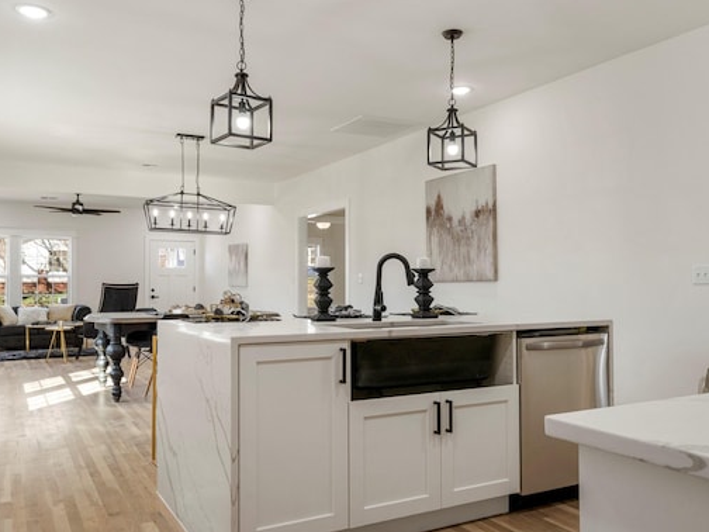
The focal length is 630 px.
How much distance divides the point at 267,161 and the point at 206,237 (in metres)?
5.86

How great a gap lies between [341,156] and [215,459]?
5228mm

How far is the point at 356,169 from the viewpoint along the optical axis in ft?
23.0

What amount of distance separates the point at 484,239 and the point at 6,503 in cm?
359

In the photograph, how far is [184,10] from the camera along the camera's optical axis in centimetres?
330

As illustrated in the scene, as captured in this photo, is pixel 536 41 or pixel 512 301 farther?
pixel 512 301

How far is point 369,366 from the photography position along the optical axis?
2.51 metres

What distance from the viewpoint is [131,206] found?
38.5 ft

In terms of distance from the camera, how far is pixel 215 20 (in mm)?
3421

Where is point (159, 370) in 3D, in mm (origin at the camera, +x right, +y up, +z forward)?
(-943, -508, 3086)

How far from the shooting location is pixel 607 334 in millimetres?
3100

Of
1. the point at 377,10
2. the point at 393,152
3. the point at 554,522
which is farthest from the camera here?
the point at 393,152

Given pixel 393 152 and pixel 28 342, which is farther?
pixel 28 342

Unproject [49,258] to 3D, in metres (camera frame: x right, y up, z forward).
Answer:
(-5.52, 0.14, 11.64)

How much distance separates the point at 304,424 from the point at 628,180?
2676 millimetres

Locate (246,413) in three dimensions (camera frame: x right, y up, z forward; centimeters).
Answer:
(-38, -51, 222)

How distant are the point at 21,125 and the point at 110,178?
2.24 m

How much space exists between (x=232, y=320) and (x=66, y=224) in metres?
9.81

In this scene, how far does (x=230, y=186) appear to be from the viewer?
880cm

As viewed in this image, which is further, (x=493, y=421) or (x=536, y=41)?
(x=536, y=41)

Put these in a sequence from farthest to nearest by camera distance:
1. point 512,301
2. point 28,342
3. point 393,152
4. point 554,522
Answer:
point 28,342 > point 393,152 > point 512,301 > point 554,522

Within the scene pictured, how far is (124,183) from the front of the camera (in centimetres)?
811

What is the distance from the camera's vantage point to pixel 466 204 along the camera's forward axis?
522 cm
